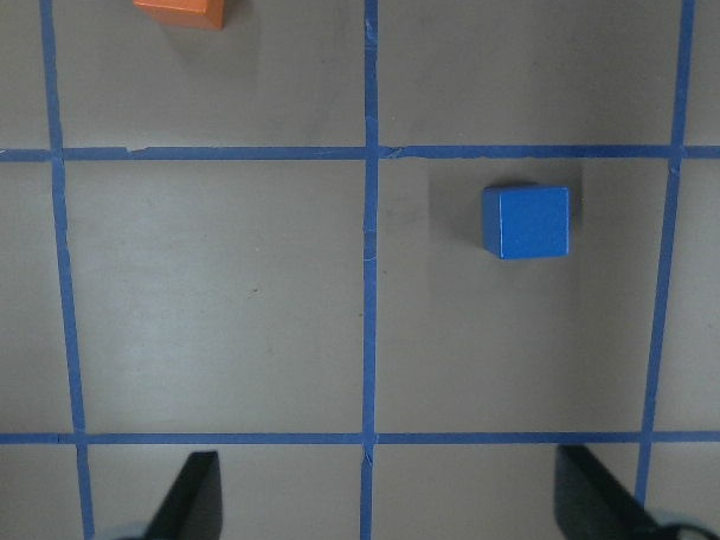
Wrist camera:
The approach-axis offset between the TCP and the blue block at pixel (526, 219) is 23.4 cm.
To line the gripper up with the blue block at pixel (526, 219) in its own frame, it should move 11.6 cm to the right and 6.7 cm up.
